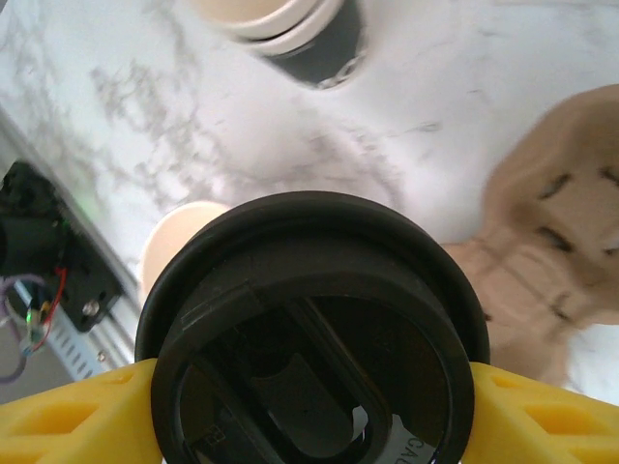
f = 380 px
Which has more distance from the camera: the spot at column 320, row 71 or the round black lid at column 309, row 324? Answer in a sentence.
Looking at the round black lid at column 309, row 324 and the spot at column 320, row 71, the one further back is the spot at column 320, row 71.
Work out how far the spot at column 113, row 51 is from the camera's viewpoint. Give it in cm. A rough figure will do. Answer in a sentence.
From the viewpoint of this photo, the spot at column 113, row 51 is 38cm away.
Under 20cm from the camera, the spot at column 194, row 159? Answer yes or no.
no
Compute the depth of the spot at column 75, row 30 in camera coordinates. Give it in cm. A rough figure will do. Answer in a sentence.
In this image, the depth of the spot at column 75, row 30 is roughly 39cm.
